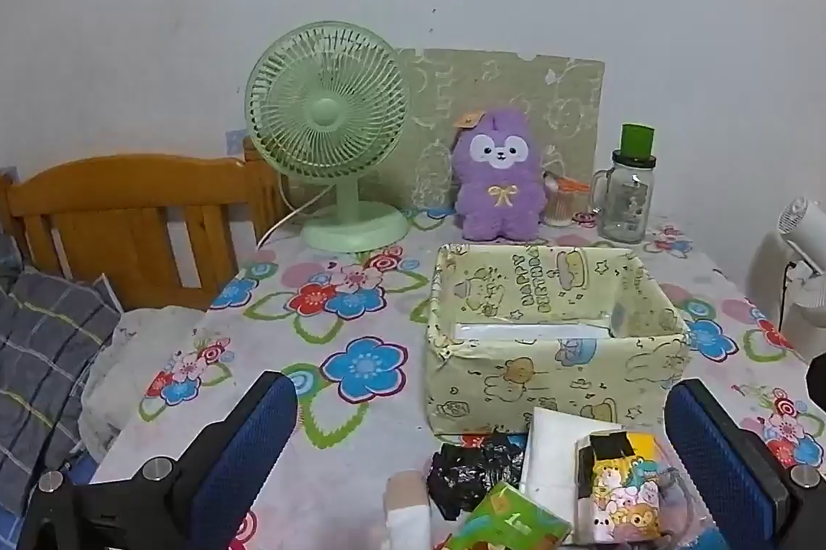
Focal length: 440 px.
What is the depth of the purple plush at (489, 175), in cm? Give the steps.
Real size ≈ 13.0 cm
Edges: (458, 178), (540, 172)
Apparent size = √((540 - 458)² + (178 - 172)²) = 82 px
Depth = focal length × real size / apparent size = 440 × 13.0 / 82 = 69.8 cm
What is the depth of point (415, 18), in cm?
65.9
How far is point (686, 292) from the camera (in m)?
0.553
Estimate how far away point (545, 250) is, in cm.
42.6
